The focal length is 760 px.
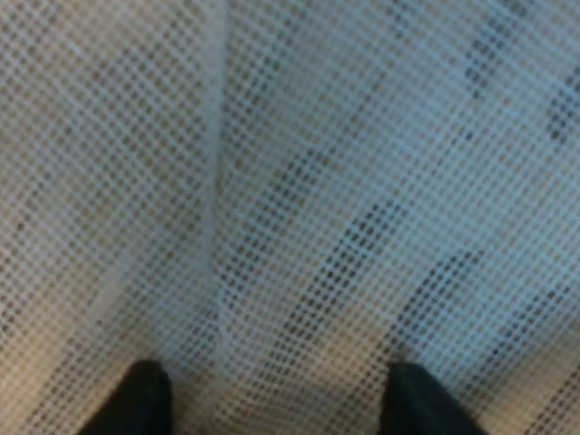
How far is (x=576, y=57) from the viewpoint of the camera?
0.352 feet

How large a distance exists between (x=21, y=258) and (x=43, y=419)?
26 millimetres

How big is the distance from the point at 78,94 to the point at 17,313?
0.110 feet

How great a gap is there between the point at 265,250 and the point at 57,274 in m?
0.030

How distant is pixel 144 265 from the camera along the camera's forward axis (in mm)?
110

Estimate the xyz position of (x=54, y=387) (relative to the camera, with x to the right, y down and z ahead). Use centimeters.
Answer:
(-3.6, 2.6, 11.4)

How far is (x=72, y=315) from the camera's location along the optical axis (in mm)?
111

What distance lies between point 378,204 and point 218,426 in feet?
0.140

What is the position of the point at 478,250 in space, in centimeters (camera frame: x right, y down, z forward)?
(2.8, 0.5, 11.4)

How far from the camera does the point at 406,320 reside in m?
0.116

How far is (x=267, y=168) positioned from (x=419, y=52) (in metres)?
0.026

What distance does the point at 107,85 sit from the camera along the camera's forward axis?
102 millimetres

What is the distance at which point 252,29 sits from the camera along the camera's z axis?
0.102 m

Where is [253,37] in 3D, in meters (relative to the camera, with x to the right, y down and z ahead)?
(-0.005, -0.024, 0.103)

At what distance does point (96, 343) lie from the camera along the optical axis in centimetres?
11.2

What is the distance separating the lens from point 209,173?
107 millimetres

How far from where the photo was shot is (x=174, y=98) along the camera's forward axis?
104 millimetres

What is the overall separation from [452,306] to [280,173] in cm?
3.4
